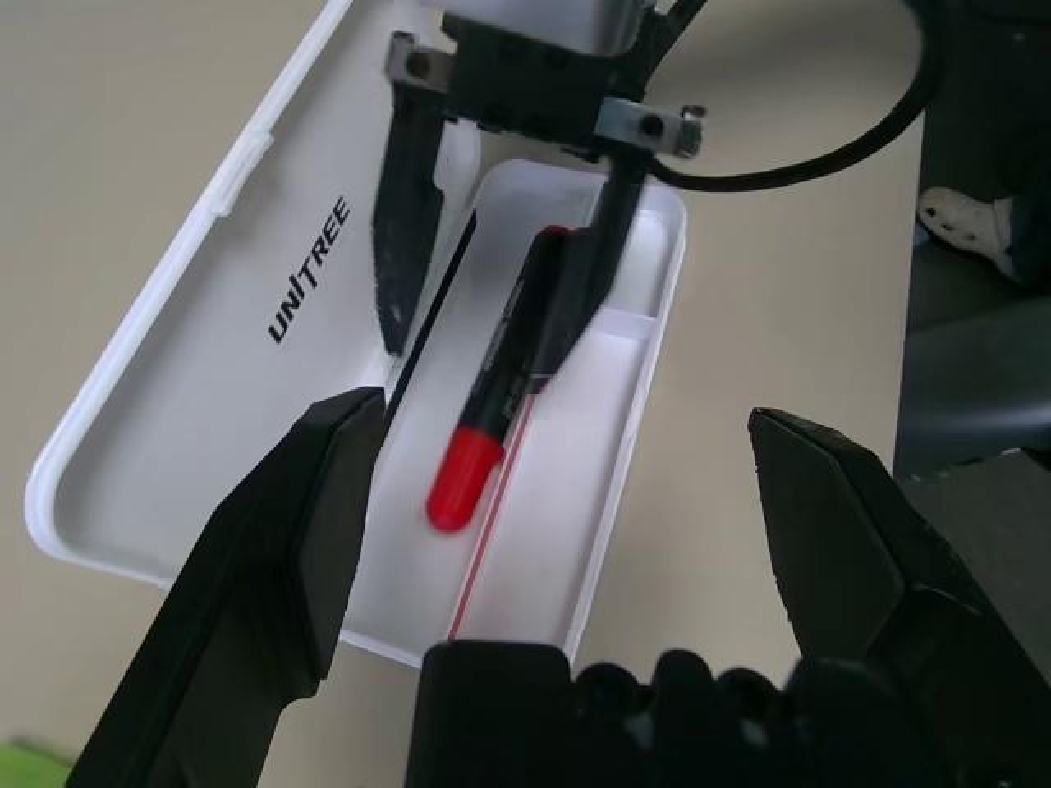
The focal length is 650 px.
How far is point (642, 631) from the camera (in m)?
0.21
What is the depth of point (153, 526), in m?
0.16
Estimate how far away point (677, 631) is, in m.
0.21
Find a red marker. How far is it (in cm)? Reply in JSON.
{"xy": [472, 455], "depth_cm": 21.3}
